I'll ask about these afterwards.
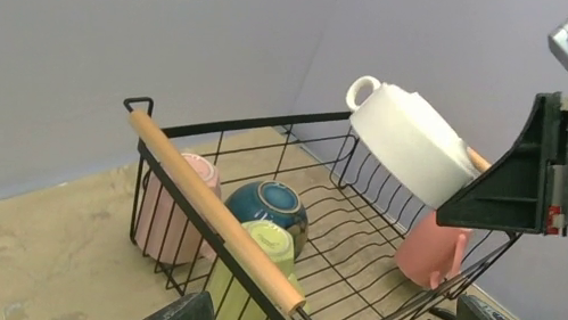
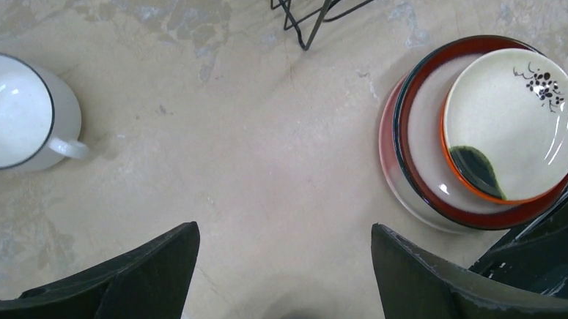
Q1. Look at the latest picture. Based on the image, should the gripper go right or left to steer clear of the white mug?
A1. Right.

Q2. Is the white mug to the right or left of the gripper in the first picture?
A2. Right.

